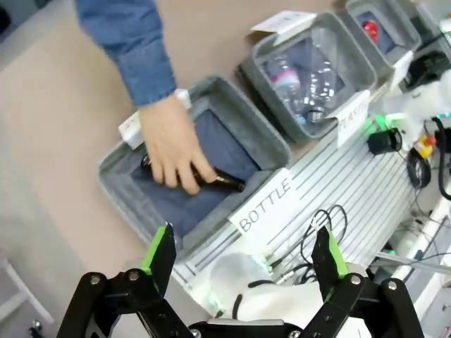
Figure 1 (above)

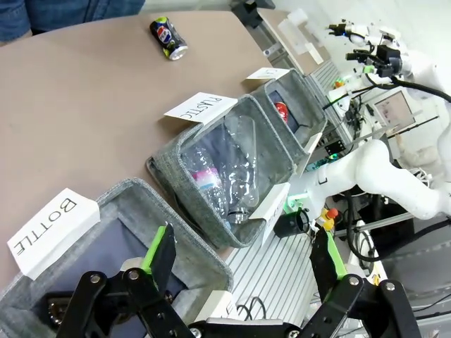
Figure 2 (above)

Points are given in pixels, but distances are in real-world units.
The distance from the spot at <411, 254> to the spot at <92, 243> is 302 centimeters.
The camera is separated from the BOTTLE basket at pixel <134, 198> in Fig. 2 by 37 centimeters.
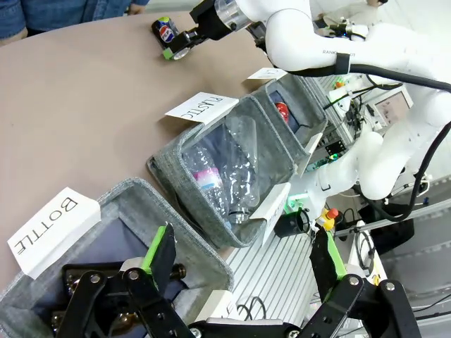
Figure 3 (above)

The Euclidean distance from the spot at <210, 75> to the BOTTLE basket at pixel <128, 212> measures 44 centimeters.
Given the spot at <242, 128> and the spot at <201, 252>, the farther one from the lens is the spot at <242, 128>.
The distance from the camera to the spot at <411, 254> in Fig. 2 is 219 centimeters.
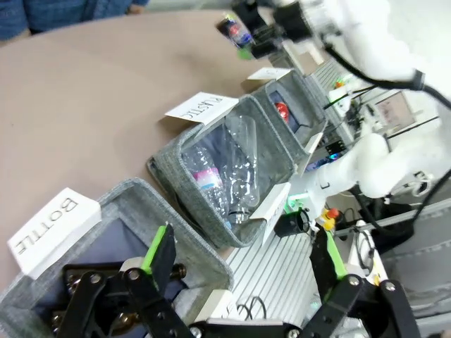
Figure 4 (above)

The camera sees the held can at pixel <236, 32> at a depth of 49 centimeters.
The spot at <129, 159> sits 43 centimeters from the camera.
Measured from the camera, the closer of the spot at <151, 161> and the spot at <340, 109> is the spot at <151, 161>.
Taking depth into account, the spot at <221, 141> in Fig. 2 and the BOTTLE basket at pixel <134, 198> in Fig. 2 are 26 centimeters apart.
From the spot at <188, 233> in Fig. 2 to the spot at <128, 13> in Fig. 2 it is 61 centimeters.
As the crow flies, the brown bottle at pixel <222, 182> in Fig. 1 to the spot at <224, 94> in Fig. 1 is 17 centimeters.
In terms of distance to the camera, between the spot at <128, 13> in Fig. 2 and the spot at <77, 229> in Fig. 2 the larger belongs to the spot at <128, 13> in Fig. 2.
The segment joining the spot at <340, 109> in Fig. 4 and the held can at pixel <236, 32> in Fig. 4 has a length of 147 centimeters.
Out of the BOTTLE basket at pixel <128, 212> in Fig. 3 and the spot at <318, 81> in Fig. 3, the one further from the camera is the spot at <318, 81> in Fig. 3.
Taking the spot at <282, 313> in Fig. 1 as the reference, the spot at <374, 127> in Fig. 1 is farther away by 43 centimeters.
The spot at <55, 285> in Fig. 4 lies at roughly 28 centimeters from the camera.
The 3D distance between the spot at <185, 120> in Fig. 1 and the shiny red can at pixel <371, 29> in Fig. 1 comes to 65 centimeters.
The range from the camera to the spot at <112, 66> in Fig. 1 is 48 centimeters.
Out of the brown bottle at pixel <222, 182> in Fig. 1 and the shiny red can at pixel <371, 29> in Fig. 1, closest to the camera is the brown bottle.
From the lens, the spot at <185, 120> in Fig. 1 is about 39 centimeters away.
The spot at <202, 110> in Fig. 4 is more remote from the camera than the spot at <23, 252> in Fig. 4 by 25 centimeters.
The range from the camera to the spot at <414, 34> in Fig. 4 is 191 centimeters.
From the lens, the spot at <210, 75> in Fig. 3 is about 66 centimeters away.
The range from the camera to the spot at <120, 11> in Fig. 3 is 54 centimeters.
